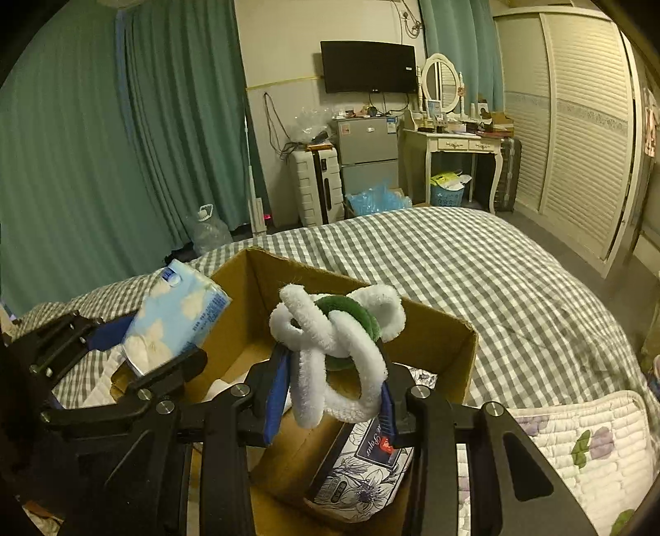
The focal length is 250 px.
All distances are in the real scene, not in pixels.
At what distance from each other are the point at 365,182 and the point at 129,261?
1.595 meters

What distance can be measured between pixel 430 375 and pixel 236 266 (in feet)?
0.618

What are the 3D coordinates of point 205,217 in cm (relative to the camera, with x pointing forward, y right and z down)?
(136.5, -73.4, -35.0)

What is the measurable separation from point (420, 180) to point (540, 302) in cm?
166.1

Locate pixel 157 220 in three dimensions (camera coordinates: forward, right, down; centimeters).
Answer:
(164.9, -135.2, -44.2)

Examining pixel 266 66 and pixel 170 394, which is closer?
pixel 170 394

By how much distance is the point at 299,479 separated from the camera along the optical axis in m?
0.165

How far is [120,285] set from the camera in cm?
39.8

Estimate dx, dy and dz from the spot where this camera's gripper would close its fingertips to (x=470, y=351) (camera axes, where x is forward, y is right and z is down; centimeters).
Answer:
(2.4, 9.7, 1.5)

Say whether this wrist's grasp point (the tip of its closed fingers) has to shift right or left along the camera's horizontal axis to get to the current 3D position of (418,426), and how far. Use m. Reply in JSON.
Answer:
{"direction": "right", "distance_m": 0.025}

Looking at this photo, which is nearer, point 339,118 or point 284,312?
point 284,312

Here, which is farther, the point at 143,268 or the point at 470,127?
the point at 470,127

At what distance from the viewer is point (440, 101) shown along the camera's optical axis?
1.529 meters

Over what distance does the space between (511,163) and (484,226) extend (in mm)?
1859

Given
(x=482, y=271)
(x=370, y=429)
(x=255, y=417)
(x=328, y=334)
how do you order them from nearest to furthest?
(x=255, y=417), (x=328, y=334), (x=370, y=429), (x=482, y=271)

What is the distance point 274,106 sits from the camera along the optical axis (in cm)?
148.9

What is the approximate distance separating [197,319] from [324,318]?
0.248ft

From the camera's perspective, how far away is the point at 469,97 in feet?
5.004

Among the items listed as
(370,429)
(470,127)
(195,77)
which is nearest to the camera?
(370,429)

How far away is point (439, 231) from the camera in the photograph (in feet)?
1.364

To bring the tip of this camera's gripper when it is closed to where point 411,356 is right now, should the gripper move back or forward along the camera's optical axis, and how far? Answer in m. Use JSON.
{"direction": "forward", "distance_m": 0.076}

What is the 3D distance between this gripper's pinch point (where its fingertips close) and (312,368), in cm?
4.0

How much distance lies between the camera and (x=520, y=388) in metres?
0.200

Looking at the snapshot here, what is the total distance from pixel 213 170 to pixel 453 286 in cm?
189.4

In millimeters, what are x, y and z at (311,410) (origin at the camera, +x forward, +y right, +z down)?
(86, -7, 50)

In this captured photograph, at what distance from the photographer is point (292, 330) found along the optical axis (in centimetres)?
9.8

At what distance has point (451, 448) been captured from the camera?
0.048 meters
